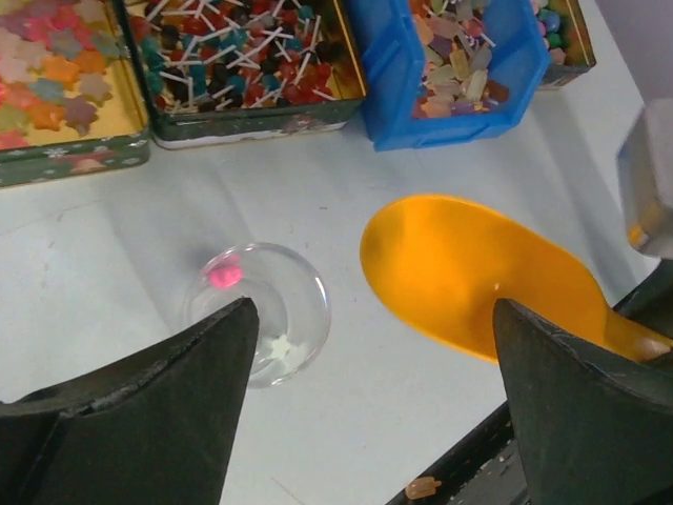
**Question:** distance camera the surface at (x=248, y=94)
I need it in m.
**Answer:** 0.386

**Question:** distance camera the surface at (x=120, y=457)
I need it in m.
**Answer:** 0.075

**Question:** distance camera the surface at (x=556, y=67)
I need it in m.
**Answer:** 0.484

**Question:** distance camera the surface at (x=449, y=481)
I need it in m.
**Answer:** 0.397

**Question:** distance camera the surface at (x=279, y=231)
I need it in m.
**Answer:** 0.383

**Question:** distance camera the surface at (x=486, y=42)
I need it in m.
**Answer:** 0.430

